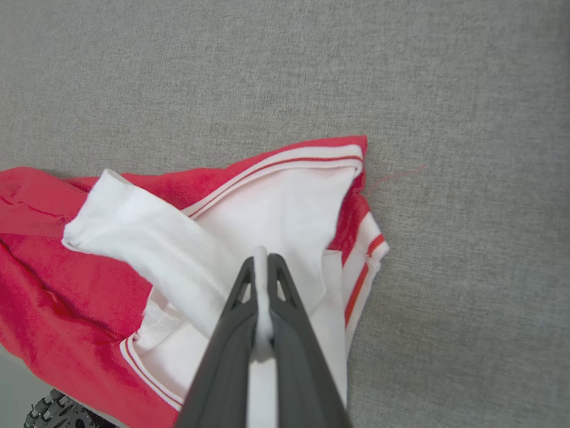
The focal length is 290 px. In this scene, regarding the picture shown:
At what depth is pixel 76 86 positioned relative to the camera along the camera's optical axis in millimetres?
219

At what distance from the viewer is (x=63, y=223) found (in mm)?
170

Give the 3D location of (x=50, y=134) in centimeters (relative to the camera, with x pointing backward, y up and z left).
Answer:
(-22.1, 6.4, 18.7)

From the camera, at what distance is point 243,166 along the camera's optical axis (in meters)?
0.15

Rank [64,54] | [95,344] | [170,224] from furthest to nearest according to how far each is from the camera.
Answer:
[64,54] → [95,344] → [170,224]

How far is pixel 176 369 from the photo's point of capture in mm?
159

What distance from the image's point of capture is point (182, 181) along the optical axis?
0.17 meters

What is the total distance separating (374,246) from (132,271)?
14.9 cm

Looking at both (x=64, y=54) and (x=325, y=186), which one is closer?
(x=325, y=186)

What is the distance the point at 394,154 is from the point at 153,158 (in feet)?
0.47

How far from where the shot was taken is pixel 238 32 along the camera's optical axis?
18.3 cm

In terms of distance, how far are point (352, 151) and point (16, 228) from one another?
22.2 cm

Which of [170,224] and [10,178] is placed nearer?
[170,224]

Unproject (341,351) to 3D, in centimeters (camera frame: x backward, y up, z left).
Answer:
(-13.2, -6.3, -2.6)

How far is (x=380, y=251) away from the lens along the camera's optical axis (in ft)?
0.42

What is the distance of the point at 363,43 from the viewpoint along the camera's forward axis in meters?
0.16

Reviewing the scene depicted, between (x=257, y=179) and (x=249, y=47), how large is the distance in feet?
0.29

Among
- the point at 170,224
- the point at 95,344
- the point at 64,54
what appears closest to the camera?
the point at 170,224

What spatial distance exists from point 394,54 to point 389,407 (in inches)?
6.73

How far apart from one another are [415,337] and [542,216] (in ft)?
0.24

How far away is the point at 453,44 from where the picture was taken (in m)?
0.15

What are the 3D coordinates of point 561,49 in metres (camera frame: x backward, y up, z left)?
(-0.136, 0.072, -0.120)
